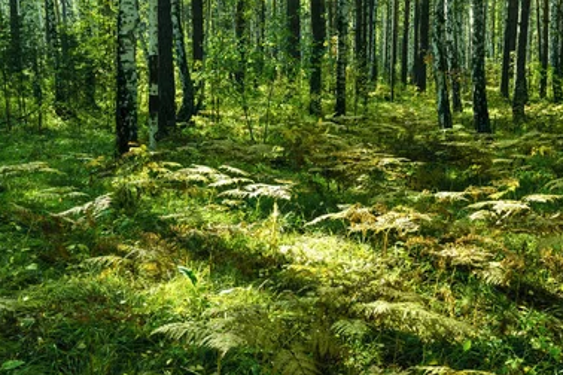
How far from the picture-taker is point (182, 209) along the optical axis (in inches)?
269

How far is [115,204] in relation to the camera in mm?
7024

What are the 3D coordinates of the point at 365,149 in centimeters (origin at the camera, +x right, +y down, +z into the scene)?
(140, -63, 849)

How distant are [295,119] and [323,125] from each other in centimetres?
176

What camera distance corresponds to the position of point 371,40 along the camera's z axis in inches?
1026

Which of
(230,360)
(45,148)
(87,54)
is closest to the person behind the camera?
(230,360)

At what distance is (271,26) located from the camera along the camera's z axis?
42.2 feet

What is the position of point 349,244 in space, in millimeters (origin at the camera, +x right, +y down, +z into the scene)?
(716, 601, 5390)

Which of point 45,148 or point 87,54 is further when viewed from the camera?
point 87,54

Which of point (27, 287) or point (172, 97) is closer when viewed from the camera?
point (27, 287)

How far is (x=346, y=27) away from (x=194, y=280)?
12.0 metres

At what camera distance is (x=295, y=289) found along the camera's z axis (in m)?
4.48

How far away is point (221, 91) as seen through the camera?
1227 centimetres

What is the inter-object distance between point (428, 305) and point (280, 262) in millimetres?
1548

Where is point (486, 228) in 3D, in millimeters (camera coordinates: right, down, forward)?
(2257, 450, 5528)

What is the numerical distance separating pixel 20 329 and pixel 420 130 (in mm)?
9804

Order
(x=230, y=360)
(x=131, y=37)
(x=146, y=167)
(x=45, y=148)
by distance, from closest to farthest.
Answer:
(x=230, y=360)
(x=146, y=167)
(x=131, y=37)
(x=45, y=148)

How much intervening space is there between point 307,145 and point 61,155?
191 inches

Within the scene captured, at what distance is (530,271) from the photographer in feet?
15.8

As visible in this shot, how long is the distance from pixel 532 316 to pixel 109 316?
324 centimetres

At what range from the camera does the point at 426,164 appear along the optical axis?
8.72 meters

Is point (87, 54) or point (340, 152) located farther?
point (87, 54)

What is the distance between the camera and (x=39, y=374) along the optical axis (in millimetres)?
3289
